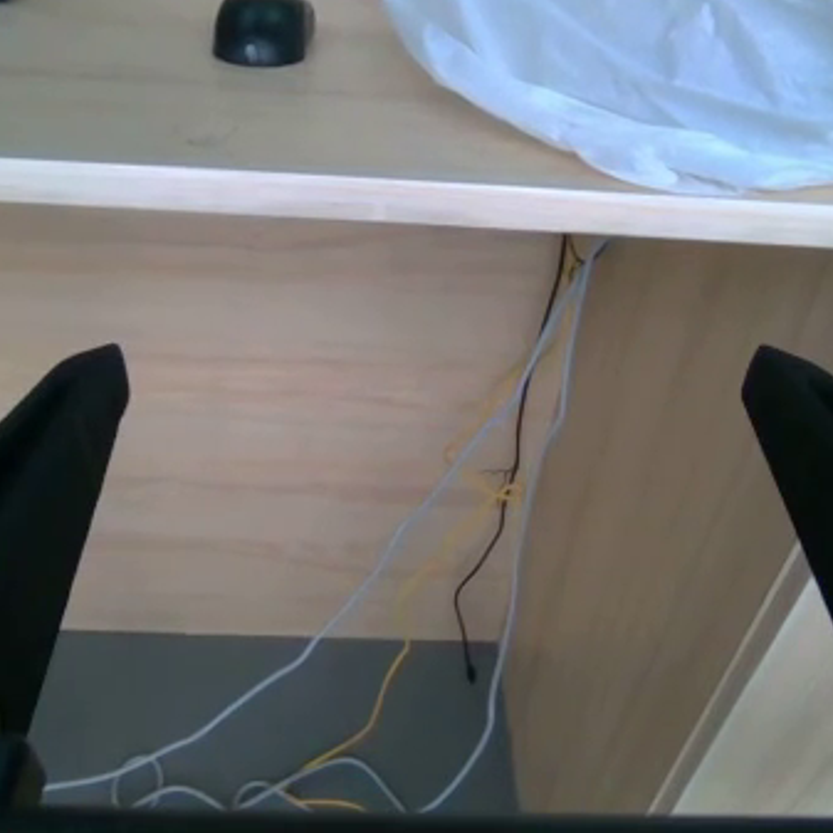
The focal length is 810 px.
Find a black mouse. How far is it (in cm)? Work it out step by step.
Location: (263, 28)
Edges: (216, 25), (312, 25)
Size in the image = 312 - 216 = 96 px
True size ≈ 5.3 cm
Distance from the camera = focal length * true size / size in the image = 810 * 5.3 / 96 = 44.7 cm
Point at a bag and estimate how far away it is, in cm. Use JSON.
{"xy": [779, 55], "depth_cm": 28.0}
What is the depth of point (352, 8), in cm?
54.1
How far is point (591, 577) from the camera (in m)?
0.803
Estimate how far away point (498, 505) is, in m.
1.055
